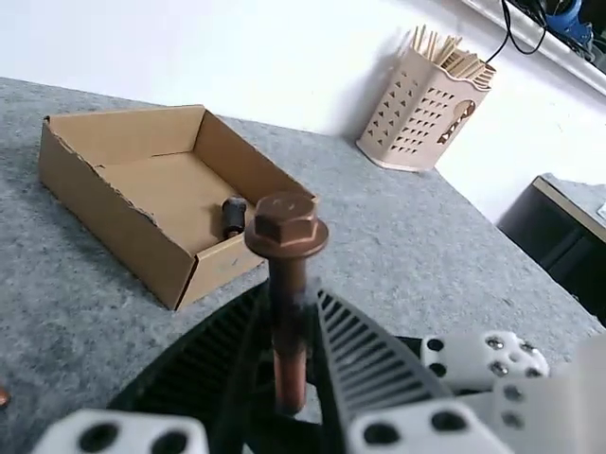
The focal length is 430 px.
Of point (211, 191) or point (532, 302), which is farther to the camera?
point (532, 302)

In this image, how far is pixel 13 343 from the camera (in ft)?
0.71

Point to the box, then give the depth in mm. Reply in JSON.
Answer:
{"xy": [114, 221], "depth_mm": 276}

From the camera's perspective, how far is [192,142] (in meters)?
0.42

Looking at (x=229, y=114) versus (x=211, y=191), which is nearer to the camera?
(x=211, y=191)

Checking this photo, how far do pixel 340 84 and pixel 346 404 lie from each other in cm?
55.3

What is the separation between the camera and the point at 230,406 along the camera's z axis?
0.270 feet

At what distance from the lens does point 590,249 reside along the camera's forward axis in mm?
1070

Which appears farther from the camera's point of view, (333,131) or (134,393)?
(333,131)

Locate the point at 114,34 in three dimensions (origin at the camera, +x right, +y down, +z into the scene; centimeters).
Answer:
(-18.1, -18.4, 41.0)

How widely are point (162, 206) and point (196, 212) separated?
0.03 m

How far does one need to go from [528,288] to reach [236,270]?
0.40 m

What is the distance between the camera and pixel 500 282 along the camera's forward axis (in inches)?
20.15

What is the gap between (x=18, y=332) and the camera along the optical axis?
0.22 metres

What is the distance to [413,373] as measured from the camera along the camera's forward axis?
0.09m

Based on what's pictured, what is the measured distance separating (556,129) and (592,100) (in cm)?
9.6

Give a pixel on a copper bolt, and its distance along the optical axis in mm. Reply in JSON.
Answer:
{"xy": [286, 230], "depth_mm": 98}

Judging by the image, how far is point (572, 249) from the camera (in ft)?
3.60

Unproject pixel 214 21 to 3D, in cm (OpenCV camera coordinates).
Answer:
(-9.2, -21.4, 44.6)
